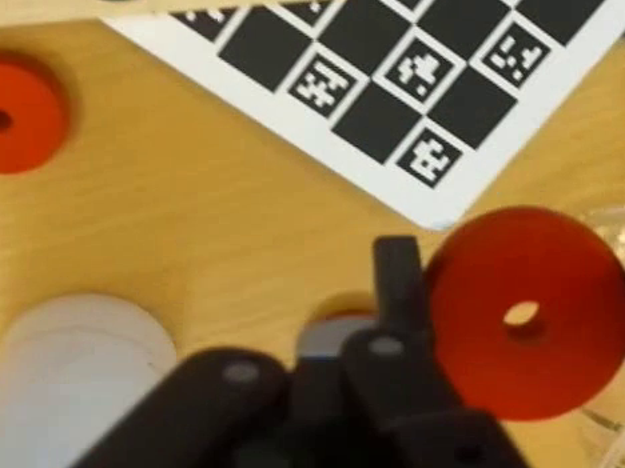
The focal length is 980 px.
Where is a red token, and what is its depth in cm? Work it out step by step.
Location: (532, 374)
Endpoints: (521, 207), (544, 420)
Apparent size = sqrt((544 - 521)^2 + (420 - 207)^2) = 214 px
Real size ≈ 3.7 cm
Depth = focal length * real size / apparent size = 980 * 3.7 / 214 = 16.9 cm
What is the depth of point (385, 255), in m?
0.158
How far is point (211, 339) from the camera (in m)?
0.335
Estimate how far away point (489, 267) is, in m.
0.165
